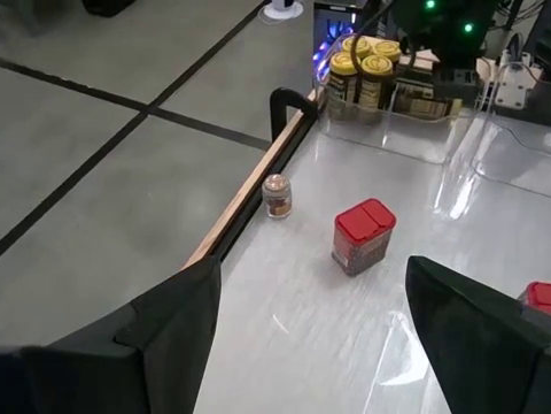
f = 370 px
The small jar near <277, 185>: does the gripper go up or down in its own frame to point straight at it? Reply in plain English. You'd move down.
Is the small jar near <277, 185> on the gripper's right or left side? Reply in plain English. Looks like left.
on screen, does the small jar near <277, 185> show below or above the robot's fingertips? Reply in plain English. The small jar near <277, 185> appears above the robot's fingertips in the picture.
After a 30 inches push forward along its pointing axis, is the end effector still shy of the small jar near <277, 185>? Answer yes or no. no
